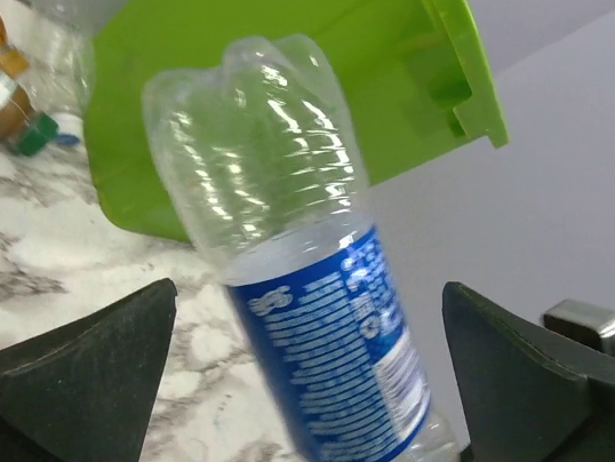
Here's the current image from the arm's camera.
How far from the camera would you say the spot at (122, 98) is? 45.8 cm
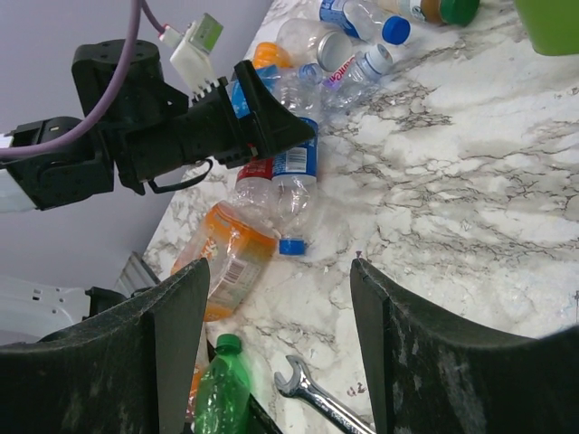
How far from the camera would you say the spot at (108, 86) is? 28.6 cm
